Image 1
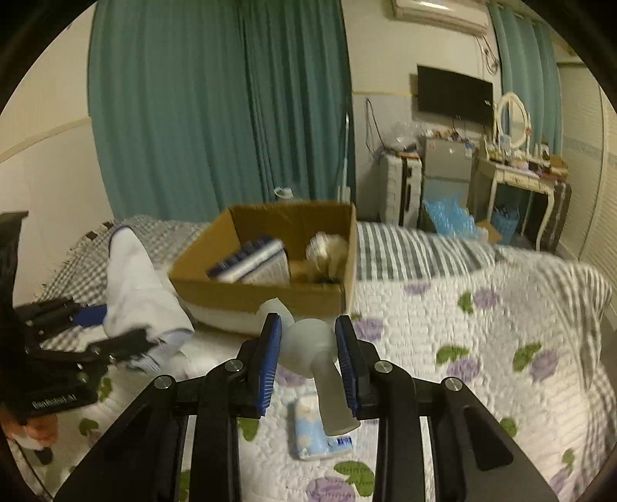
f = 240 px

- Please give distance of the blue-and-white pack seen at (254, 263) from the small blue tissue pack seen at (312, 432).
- 21.2 cm
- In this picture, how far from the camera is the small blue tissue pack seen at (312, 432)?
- 18.9 cm
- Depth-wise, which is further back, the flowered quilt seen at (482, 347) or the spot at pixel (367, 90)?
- the spot at pixel (367, 90)
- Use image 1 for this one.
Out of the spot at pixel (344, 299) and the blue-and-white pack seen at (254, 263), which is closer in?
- the spot at pixel (344, 299)
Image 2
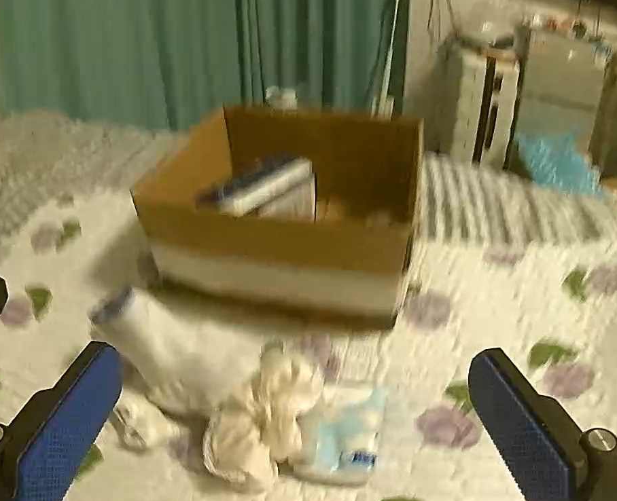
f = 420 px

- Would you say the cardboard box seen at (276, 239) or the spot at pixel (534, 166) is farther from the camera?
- the spot at pixel (534, 166)
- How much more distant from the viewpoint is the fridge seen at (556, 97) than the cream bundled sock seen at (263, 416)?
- 124.2 cm
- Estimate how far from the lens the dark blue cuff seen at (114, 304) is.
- 25.3 cm
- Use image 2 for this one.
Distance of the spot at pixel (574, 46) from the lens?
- 134.9 cm
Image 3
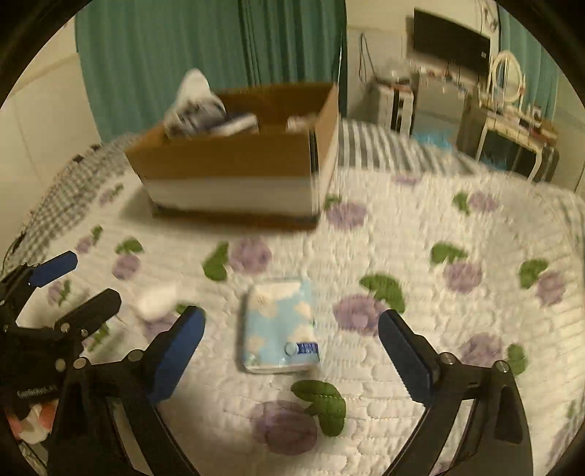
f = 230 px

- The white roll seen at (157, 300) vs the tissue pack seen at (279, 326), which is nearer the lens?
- the tissue pack
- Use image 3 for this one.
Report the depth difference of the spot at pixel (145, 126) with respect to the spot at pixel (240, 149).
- 72.2 cm
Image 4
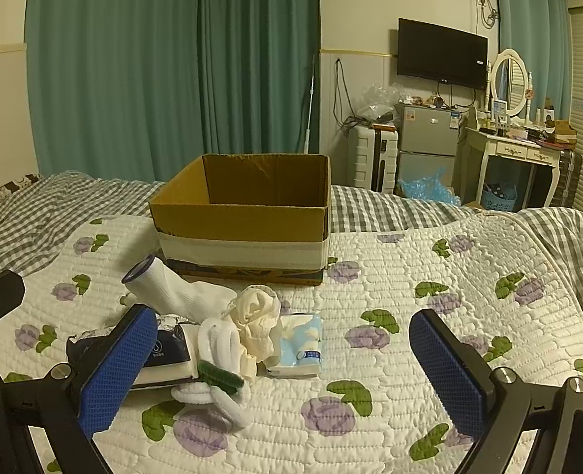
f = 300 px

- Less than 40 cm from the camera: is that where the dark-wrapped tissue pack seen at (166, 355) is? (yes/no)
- yes
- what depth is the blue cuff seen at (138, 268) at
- 27.3 cm
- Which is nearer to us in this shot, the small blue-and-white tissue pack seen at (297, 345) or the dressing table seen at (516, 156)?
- the small blue-and-white tissue pack
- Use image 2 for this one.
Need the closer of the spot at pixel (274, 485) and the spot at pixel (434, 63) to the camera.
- the spot at pixel (274, 485)
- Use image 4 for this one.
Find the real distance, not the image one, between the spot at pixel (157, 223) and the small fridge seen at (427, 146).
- 178.5 cm
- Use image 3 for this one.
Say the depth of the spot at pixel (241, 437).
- 11.1 cm
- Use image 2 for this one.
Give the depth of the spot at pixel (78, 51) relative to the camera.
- 105.3 cm
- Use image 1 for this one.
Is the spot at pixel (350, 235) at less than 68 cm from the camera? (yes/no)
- yes
